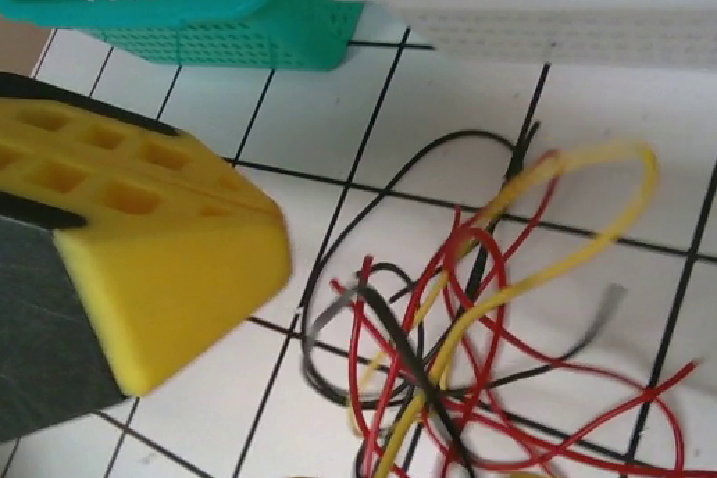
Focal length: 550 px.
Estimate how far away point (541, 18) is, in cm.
24.8
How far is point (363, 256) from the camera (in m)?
0.330
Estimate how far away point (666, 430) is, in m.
0.243
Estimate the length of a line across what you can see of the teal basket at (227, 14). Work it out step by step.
Real size: about 23.8 cm
Edges: (4, 15), (357, 15)
Apparent size = 357 - 4 = 353 px
